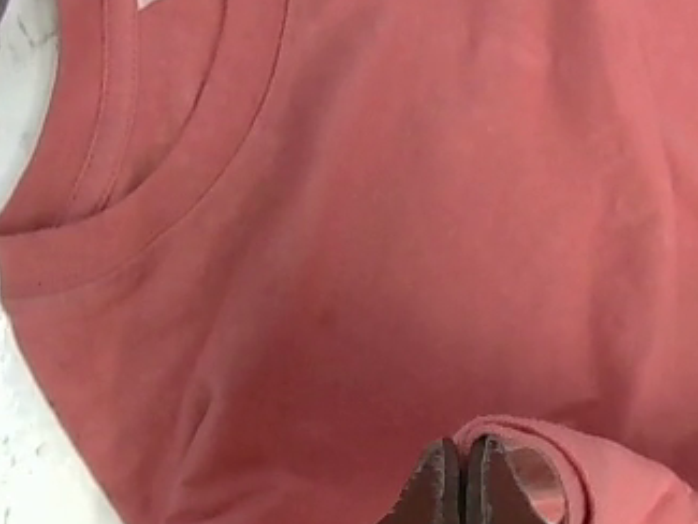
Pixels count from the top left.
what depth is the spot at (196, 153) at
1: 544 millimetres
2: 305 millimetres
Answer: 2: 305 millimetres
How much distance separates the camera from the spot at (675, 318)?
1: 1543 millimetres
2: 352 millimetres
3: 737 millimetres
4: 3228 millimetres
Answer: 2: 352 millimetres
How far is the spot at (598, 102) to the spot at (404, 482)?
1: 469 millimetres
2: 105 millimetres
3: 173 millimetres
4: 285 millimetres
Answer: 3: 173 millimetres
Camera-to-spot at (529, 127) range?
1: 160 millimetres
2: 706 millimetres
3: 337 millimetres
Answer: 3: 337 millimetres
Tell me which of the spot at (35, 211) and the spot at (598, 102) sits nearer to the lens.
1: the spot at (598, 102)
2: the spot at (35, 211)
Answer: 2: the spot at (35, 211)
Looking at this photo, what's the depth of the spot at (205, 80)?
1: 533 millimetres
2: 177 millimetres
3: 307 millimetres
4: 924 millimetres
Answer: 3: 307 millimetres
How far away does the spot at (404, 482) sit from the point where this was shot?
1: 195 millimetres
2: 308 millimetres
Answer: 2: 308 millimetres
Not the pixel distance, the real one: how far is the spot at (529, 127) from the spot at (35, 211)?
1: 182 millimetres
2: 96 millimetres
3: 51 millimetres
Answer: 1: 182 millimetres
